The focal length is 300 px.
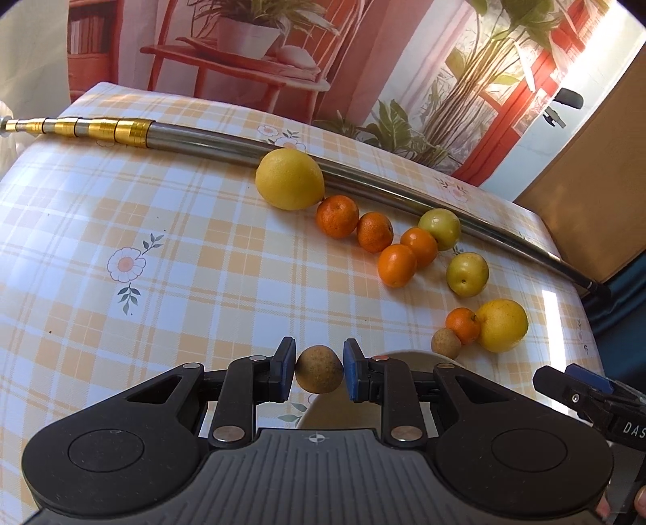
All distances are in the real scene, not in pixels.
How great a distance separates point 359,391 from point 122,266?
0.191 m

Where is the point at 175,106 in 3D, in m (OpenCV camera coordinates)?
(-0.185, -0.217, 0.320)

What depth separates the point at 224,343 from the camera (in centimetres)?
19.4

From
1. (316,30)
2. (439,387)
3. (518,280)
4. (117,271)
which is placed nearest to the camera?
(439,387)

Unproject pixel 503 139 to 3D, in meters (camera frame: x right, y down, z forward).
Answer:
(0.483, -0.348, 0.618)

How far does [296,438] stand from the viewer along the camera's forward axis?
0.059m

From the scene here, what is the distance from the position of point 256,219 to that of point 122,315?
13.8cm

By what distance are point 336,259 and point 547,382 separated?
199 mm

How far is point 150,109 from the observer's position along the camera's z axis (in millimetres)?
302

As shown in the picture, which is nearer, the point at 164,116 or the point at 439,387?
the point at 439,387

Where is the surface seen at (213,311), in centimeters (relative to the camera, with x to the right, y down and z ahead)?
(-7.2, 2.6, 20.3)

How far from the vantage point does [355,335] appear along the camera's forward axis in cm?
23.2

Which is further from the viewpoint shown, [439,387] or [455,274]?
[455,274]

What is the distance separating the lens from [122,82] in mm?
532

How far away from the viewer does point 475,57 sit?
1.537 ft

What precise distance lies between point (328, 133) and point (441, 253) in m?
0.229

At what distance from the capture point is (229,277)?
0.221 meters

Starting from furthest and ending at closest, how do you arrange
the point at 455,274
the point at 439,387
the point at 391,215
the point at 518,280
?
the point at 518,280 → the point at 391,215 → the point at 455,274 → the point at 439,387

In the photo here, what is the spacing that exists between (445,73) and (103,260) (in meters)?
0.707

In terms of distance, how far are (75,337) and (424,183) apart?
17.34 inches

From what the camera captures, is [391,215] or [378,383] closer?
[378,383]

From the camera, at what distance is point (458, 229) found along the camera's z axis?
29.6 cm

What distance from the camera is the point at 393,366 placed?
0.319 ft
